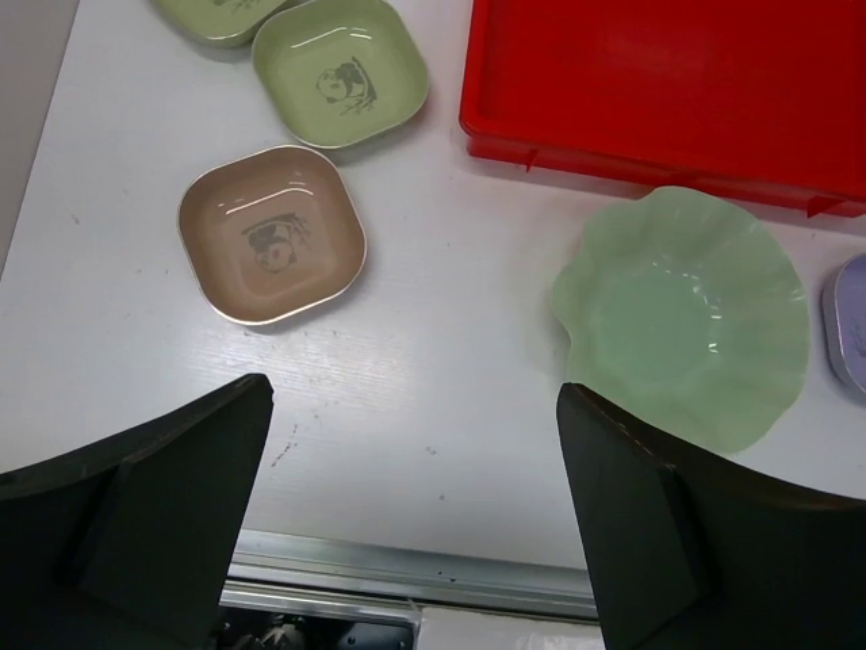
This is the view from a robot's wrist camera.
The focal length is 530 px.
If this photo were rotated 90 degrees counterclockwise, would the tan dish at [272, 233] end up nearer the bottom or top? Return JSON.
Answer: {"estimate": "bottom"}
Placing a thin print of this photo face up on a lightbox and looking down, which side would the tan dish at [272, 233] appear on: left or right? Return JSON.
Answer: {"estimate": "left"}
